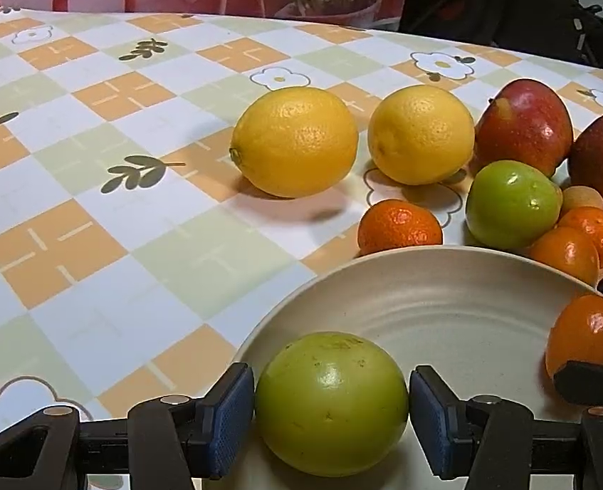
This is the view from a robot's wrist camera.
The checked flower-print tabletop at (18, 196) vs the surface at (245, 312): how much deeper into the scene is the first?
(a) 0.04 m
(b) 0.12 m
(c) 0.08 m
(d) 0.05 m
(a)

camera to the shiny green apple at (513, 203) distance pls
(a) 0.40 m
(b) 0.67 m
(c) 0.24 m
(c)

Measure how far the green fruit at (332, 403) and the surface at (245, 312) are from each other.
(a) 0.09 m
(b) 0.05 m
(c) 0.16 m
(a)

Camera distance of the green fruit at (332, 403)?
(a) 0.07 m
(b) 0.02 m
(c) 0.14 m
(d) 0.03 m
(c)

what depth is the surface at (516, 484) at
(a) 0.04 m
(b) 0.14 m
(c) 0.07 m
(c)

